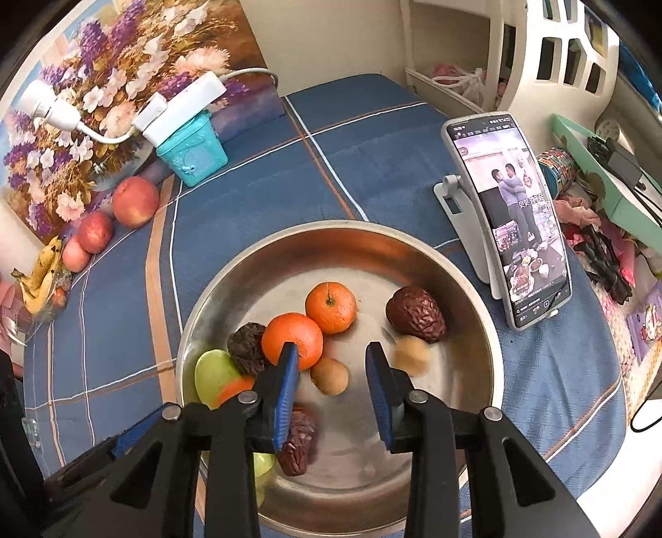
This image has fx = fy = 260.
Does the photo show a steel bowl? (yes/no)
yes
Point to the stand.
(x=473, y=231)
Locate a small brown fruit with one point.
(x=412, y=356)
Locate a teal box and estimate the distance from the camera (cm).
(x=195, y=151), 25.4 cm
